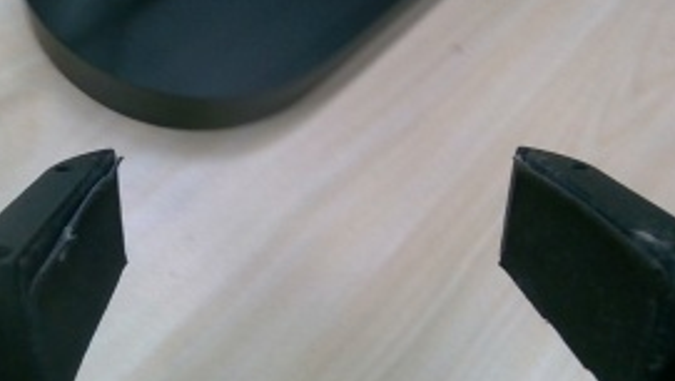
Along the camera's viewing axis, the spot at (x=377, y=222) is 229 mm out.
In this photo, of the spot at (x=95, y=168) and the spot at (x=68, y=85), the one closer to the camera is the spot at (x=95, y=168).
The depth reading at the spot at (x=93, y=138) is 201 mm.
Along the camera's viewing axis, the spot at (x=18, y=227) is 66 mm out.
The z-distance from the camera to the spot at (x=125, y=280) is 190 mm.
